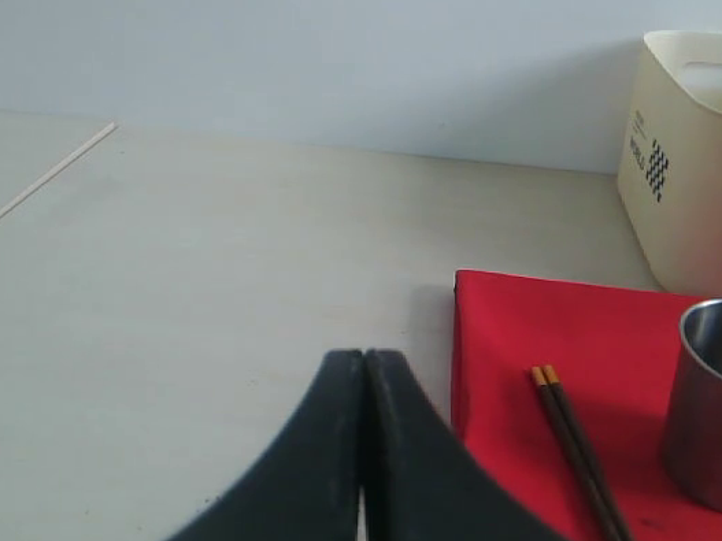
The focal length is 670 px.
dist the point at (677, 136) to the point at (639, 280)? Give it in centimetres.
10.5
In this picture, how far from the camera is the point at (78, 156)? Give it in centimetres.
60.7
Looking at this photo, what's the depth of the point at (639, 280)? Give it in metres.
0.489
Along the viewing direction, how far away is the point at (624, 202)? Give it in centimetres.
56.9
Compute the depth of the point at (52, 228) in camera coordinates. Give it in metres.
0.508
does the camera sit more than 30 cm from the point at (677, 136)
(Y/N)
Y
